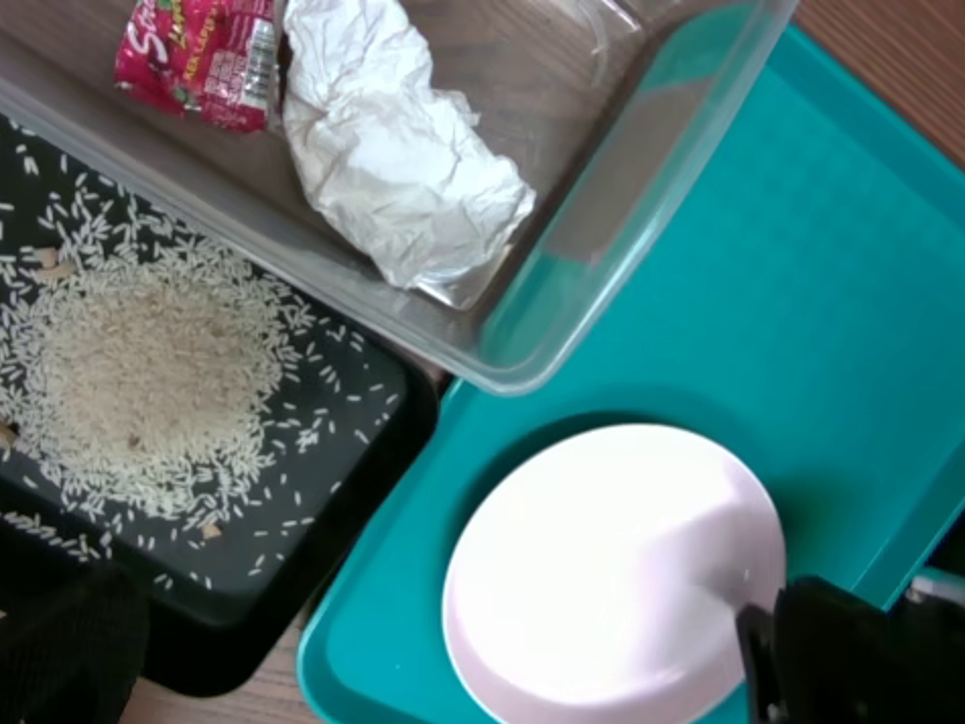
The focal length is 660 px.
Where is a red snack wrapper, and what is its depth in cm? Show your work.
Pixel: (198, 49)
Edges: (116, 66), (275, 66)
Span in the image = 275 − 116 = 159 px
Real span ≈ 5.9 cm
Distance = focal length × real span ÷ span in the image = 660 × 5.9 ÷ 159 = 24.5 cm
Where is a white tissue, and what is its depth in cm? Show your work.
Pixel: (427, 200)
Edges: (305, 190), (442, 91)
Span in the image = √((442 − 305)² + (190 − 91)²) = 169 px
Real span ≈ 6.6 cm
Distance = focal length × real span ÷ span in the image = 660 × 6.6 ÷ 169 = 25.8 cm
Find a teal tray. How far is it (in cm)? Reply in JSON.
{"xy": [838, 326], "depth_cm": 35.8}
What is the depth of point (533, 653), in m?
0.371
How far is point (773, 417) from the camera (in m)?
0.364
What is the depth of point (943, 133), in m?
0.344
